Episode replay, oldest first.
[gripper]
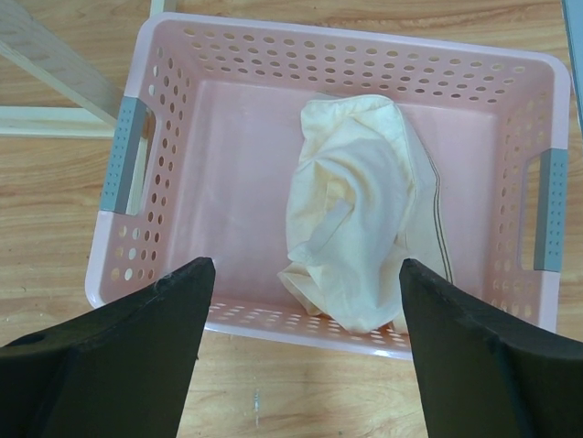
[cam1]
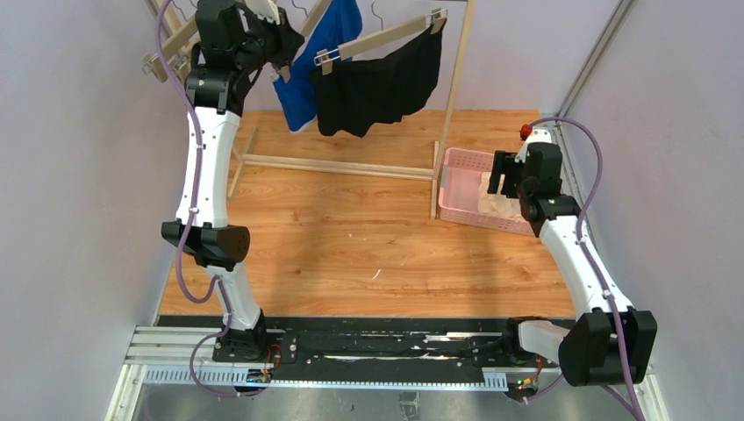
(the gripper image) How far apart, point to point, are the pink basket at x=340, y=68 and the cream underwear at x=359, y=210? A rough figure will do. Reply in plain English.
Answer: Estimated: 5in.
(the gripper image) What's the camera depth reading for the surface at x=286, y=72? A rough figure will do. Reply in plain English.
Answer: Somewhere near 13in.
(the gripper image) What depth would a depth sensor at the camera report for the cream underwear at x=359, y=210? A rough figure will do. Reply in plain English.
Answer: Roughly 10in from the viewpoint.
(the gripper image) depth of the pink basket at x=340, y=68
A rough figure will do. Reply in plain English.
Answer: Maybe 12in.
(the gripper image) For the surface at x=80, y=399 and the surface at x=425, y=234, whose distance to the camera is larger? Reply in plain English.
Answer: Probably the surface at x=425, y=234.
